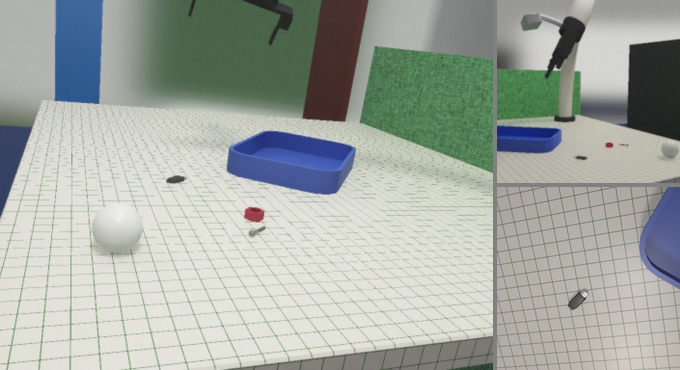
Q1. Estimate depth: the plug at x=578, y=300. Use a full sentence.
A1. In this image, the depth of the plug at x=578, y=300 is roughly 32.5 cm.

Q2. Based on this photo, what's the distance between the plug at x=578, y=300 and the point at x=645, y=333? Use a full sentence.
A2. Measured in 3D, the distance from the plug at x=578, y=300 to the point at x=645, y=333 is 9.5 cm.

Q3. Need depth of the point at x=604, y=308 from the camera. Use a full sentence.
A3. The estimated depth of the point at x=604, y=308 from the camera is 32.7 cm.

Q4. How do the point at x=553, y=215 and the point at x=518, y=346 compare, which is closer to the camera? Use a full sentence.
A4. Between the point at x=553, y=215 and the point at x=518, y=346, the one that comes first in depth is the point at x=553, y=215.

